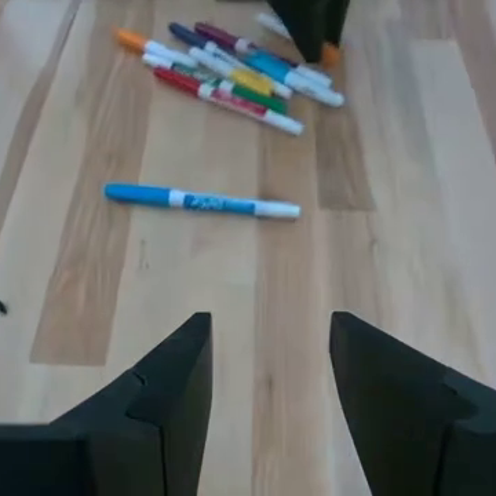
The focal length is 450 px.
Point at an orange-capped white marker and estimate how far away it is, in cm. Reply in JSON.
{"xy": [134, 42], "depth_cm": 39.1}
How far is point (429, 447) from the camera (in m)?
0.063
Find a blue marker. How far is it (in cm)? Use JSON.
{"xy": [149, 194], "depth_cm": 30.9}
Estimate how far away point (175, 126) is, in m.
0.352
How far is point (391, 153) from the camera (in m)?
0.333
